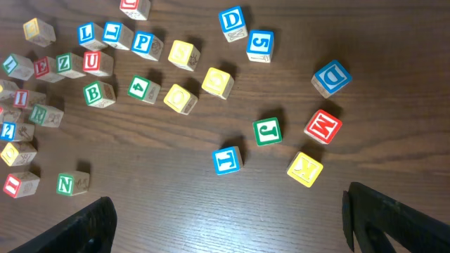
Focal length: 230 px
For a person standing where the camera is and facing the same way, which hand, right or left, is nearer to the yellow block at pixel (305, 169)?
right

Looking at a see-through print of this image from behind, is the yellow block at pixel (305, 169) to the left or right of the cube at pixel (180, 99)?
left

